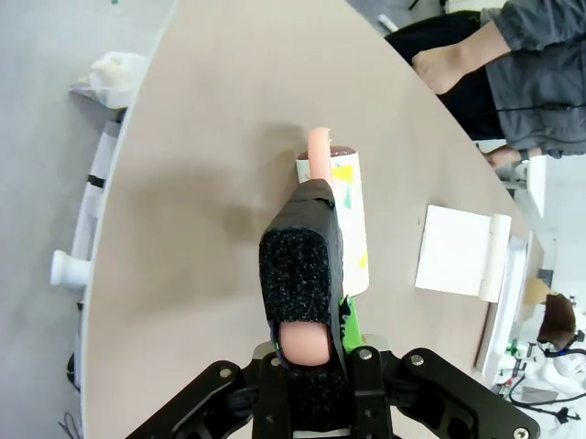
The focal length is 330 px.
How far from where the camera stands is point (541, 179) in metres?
1.336

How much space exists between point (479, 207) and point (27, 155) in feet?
3.581

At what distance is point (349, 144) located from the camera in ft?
0.892

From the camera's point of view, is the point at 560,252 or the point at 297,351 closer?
the point at 297,351

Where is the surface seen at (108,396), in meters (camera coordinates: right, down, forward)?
(-0.112, 0.094, 0.155)

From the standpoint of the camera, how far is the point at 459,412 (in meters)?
0.079

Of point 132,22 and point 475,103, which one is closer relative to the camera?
point 475,103

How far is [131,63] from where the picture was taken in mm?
771

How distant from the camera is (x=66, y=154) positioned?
752 millimetres

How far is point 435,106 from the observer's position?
38.2 cm

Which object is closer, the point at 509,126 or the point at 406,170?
the point at 406,170

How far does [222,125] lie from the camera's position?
0.627 feet

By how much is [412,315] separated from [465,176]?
0.796ft

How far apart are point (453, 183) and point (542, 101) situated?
0.947 ft

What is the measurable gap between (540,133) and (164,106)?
26.85 inches

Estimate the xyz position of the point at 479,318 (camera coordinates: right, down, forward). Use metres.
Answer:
(0.396, 0.182, 0.641)

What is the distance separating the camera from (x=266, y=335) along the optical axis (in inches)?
9.21
